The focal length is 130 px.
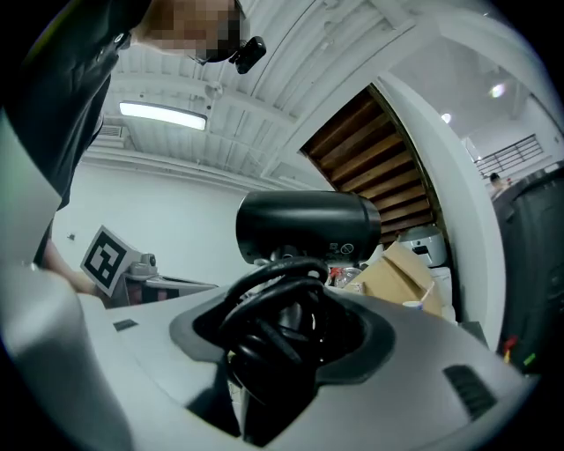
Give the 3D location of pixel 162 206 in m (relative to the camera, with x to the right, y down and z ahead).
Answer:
(-2.167, -0.299, 1.907)

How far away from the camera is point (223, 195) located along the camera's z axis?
2.554 metres

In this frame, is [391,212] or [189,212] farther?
[189,212]

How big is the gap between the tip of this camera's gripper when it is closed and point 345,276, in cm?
92.0

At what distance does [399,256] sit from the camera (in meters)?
0.466

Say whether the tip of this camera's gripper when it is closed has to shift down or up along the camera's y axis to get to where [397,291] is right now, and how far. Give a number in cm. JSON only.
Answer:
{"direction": "down", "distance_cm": 21.9}

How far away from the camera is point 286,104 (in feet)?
4.315

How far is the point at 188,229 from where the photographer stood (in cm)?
208.9

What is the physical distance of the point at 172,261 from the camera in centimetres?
184.4

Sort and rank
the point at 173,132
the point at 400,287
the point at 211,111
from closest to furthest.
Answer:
the point at 400,287 < the point at 211,111 < the point at 173,132

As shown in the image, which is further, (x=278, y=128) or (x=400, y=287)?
(x=278, y=128)

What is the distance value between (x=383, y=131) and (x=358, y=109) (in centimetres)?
40.5

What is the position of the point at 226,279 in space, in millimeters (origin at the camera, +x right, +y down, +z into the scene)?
(-1036, 1034, 2213)

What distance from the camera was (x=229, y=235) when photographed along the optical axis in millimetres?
2437

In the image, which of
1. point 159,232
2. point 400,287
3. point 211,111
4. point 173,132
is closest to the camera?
point 400,287

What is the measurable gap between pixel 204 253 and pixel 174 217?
0.869m

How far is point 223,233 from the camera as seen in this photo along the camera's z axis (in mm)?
2388

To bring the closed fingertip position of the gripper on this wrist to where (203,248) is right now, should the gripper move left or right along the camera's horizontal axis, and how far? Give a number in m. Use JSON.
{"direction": "left", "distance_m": 1.417}

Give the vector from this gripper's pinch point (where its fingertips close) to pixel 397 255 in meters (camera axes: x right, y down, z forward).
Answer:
(0.524, 0.090, 0.372)

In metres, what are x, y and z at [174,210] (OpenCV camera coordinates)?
(-1.955, -0.221, 2.019)

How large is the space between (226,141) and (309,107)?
135.5cm

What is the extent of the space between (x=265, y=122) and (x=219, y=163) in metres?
1.237

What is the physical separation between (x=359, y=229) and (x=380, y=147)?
193.0 cm

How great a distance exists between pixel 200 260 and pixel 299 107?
2.778 meters

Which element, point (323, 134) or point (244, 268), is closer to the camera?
point (323, 134)

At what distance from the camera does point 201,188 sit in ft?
7.689

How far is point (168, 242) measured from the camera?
1876 millimetres
